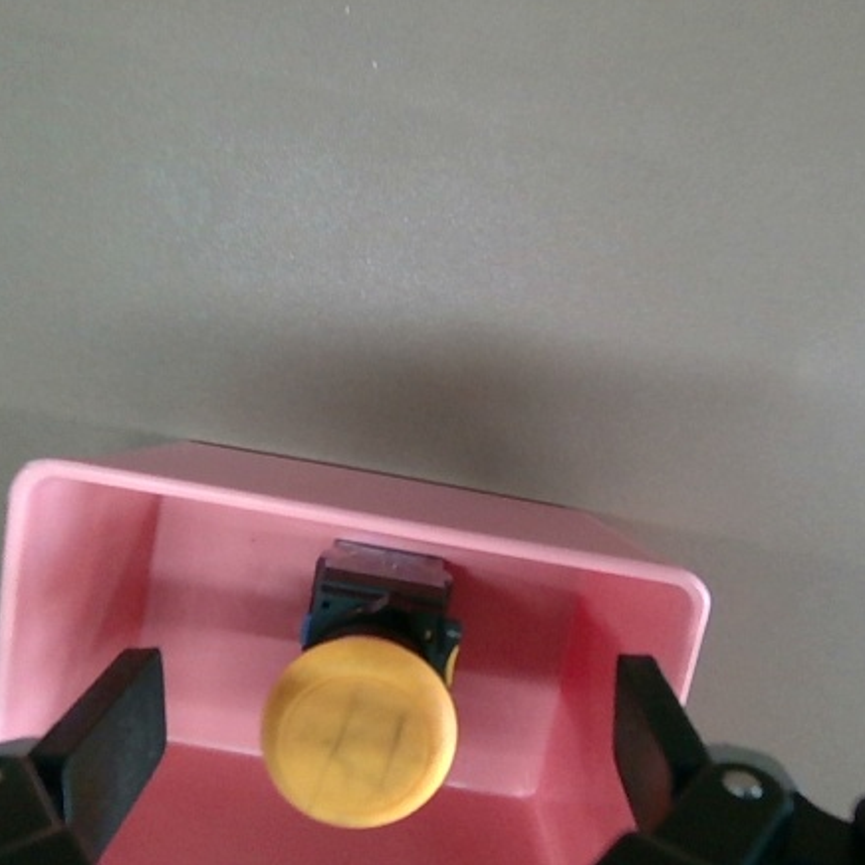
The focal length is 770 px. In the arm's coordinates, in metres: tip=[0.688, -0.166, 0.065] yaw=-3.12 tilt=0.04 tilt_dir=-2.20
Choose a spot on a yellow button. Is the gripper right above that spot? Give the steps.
Yellow button: at (360, 729)
Spot straight below the gripper: (396, 673)
Offset right in the image ≈ -0.007 m
Offset up in the image ≈ -0.003 m
Image right, in the arm's axes = (cos(yaw), sin(yaw)) = (cos(-3.12), sin(-3.12)) = (-1.000, -0.022)
Image up, in the arm's axes = (-sin(yaw), cos(yaw)) = (0.022, -1.000)
Move = offset right * image right + offset up * image up = -0.007 * (-1.000, -0.022) + (-0.003) * (0.022, -1.000) = (0.007, 0.003) m
Goal = tip + move = (0.688, -0.166) + (0.007, 0.003) = (0.695, -0.163) m
Distance to move = sqrt(0.007^2 + 0.003^2) = 0.008 m
Lined up (within 0.02 m)? 0.008 < 0.02, so yes
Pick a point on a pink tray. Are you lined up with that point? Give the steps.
Pink tray: at (185, 493)
Spot straight below the gripper: (396, 673)
Offset right in the image ≈ -0.041 m
Offset up in the image ≈ 0.042 m
Image right, in the arm's axes = (cos(yaw), sin(yaw)) = (cos(-3.12), sin(-3.12)) = (-1.000, -0.022)
Image up, in the arm's axes = (-sin(yaw), cos(yaw)) = (0.022, -1.000)
Move = offset right * image right + offset up * image up = -0.041 * (-1.000, -0.022) + 0.042 * (0.022, -1.000) = (0.042, -0.041) m
Goal = tip + move = (0.688, -0.166) + (0.042, -0.041) = (0.730, -0.207) m
Distance to move = sqrt(0.042^2 + (-0.041)^2) = 0.059 m
Lined up (within 0.02 m)? 0.059 >= 0.02, so no
